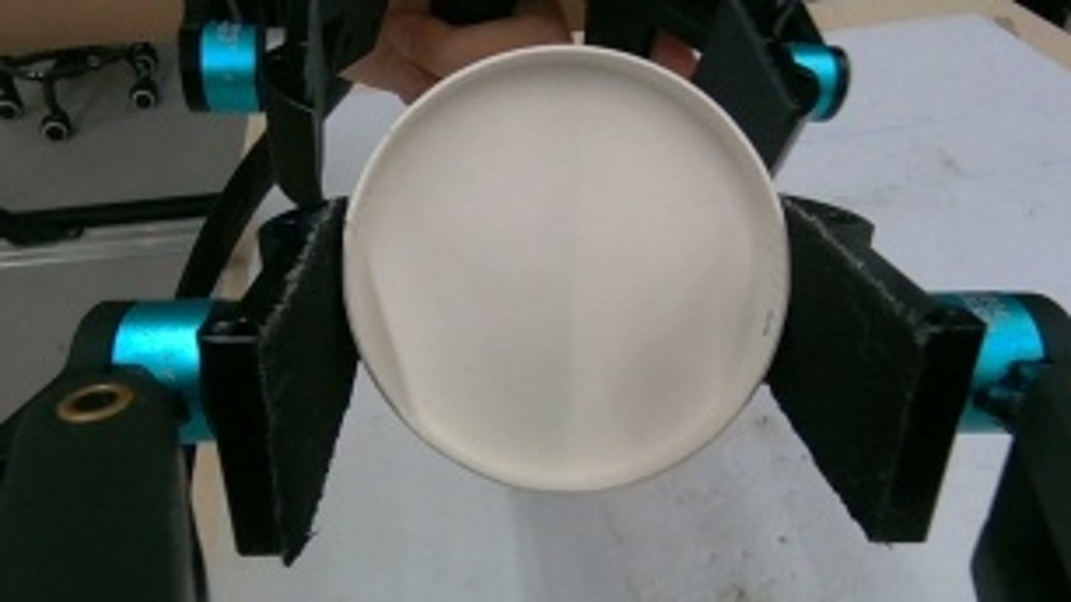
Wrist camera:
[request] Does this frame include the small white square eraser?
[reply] no
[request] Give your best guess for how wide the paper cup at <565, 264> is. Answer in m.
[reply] about 0.055m
